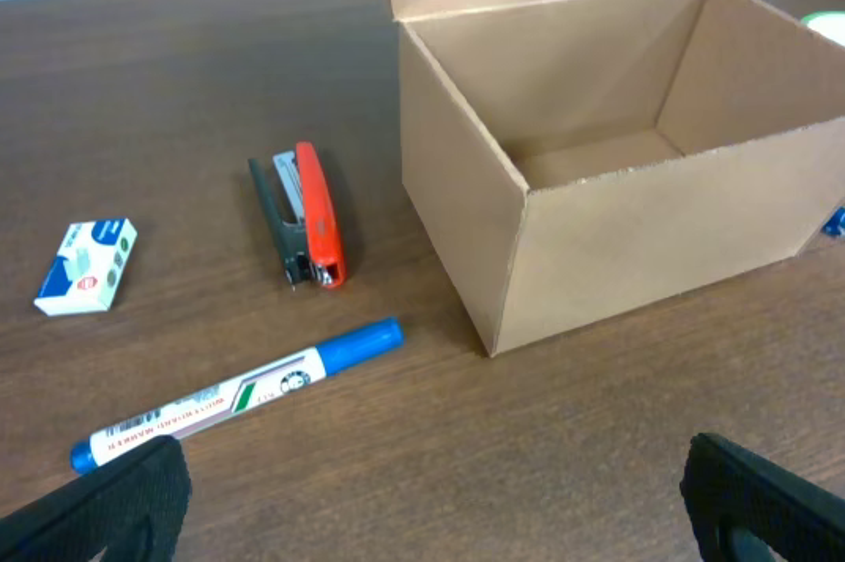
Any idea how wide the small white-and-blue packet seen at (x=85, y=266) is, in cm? 3.5
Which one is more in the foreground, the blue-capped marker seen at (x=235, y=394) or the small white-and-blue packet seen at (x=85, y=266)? blue-capped marker
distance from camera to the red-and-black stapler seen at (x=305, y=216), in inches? 10.6
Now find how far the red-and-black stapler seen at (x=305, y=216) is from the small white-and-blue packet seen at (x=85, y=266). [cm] 10.9
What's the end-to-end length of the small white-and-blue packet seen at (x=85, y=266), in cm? 5.4
